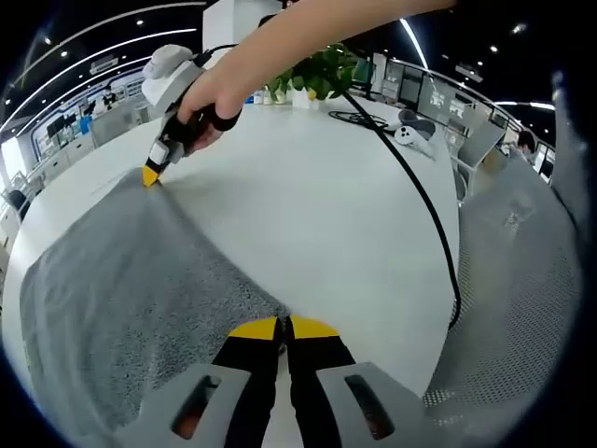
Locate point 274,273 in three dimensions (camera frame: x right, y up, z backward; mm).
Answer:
(-15, -39, -165)

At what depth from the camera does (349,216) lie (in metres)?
0.223

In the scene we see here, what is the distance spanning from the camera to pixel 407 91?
4.243 m

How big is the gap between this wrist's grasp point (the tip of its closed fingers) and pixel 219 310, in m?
0.051

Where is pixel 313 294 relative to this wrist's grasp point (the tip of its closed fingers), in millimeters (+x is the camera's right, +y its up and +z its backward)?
(20, -3, -28)

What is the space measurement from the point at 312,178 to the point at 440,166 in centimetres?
39.9

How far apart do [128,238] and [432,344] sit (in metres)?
0.325

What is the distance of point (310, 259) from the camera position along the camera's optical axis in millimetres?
177

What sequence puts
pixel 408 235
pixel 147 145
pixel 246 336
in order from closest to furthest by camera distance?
pixel 246 336, pixel 408 235, pixel 147 145

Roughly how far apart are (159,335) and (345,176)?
0.302 metres

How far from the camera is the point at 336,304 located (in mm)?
146

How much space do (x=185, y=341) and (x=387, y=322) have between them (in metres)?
0.155

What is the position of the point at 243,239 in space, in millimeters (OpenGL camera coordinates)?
(-47, -12, -190)

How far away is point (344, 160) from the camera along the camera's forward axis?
33.6 centimetres

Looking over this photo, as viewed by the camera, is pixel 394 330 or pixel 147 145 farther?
pixel 147 145

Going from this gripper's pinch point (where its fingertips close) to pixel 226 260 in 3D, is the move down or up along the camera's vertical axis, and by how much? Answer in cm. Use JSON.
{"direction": "up", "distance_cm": 2.1}

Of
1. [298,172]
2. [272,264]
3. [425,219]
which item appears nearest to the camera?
[272,264]

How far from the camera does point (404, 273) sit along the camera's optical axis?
0.168 metres

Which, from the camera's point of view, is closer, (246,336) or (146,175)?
(246,336)

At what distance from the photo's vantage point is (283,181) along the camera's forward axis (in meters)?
0.269

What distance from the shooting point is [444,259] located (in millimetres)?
181

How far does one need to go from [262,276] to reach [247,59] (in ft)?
0.639

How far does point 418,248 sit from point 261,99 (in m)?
0.835

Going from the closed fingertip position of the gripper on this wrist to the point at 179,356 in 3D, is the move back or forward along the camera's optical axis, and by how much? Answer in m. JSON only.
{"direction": "back", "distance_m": 0.025}

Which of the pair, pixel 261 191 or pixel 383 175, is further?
pixel 383 175

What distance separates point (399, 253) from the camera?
187mm

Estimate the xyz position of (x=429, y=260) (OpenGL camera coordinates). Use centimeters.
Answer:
(15.4, -3.8, -18.0)
